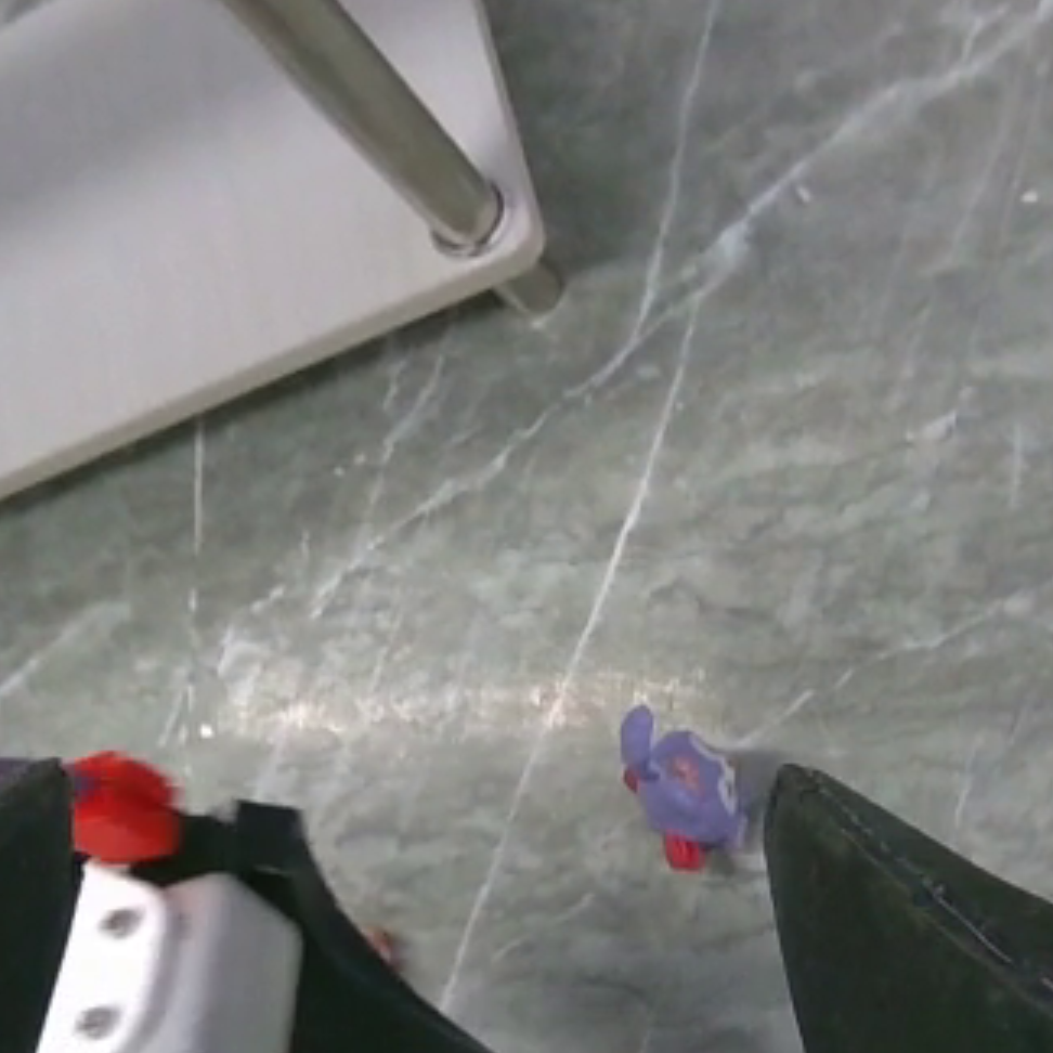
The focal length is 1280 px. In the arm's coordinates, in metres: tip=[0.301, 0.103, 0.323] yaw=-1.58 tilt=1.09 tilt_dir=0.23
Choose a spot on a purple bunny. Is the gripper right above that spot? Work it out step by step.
Purple bunny: at (680, 778)
Spot straight below the gripper: (835, 838)
Gap right in the picture ≈ -0.037 m
Gap up in the picture ≈ 0.018 m
Picture right, in the arm's axes = (cos(yaw), sin(yaw)) = (cos(-1.58), sin(-1.58)) = (-0.009, -1.000)
Picture up, in the arm's axes = (-sin(yaw), cos(yaw)) = (1.000, -0.009)
Move = gap right × picture right + gap up × picture up = -0.037 × (-0.009, -1.000) + 0.018 × (1.000, -0.009) = (0.018, 0.037) m
Goal = tip + move = (0.301, 0.103) + (0.018, 0.037) = (0.319, 0.140) m
Distance to move = √(0.018² + 0.037²) = 0.041 m
Lined up (within 0.02 m)? 0.041 ≥ 0.02, so no
